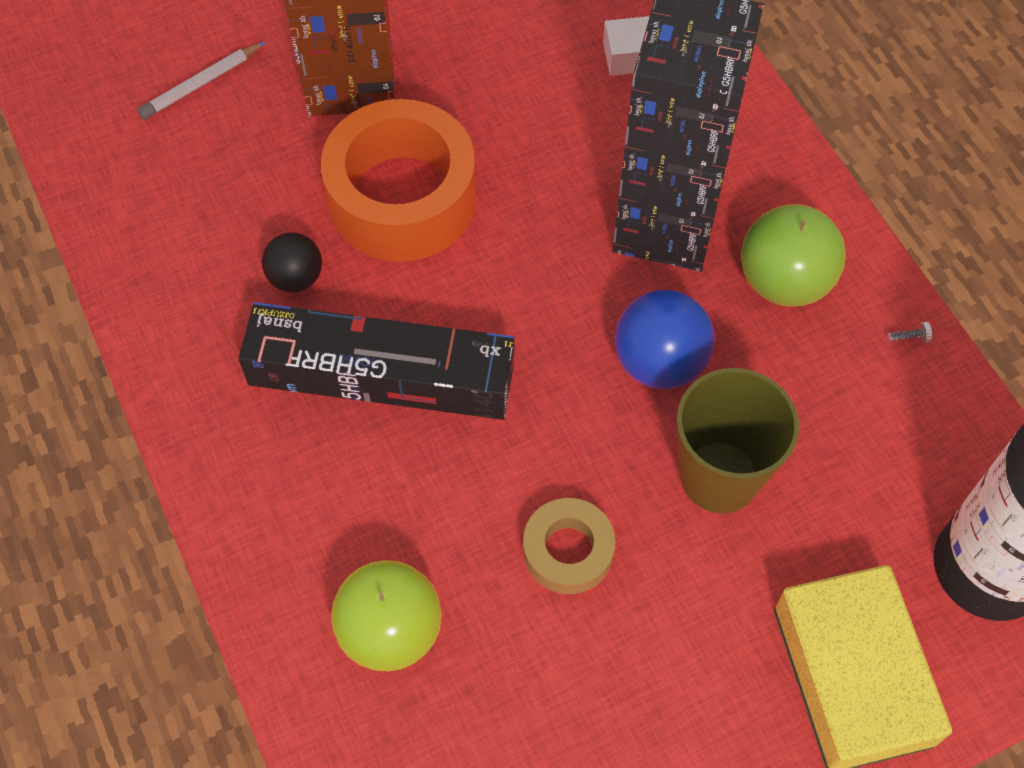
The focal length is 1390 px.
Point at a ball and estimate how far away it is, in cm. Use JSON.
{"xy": [664, 339], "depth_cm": 91.9}
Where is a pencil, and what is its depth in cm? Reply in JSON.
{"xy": [196, 81], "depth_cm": 108.6}
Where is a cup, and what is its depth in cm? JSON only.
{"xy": [733, 437], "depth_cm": 94.2}
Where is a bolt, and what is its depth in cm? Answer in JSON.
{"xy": [917, 333], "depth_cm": 98.4}
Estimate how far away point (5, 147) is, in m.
1.924
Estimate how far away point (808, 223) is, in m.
0.958
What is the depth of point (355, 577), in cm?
85.5
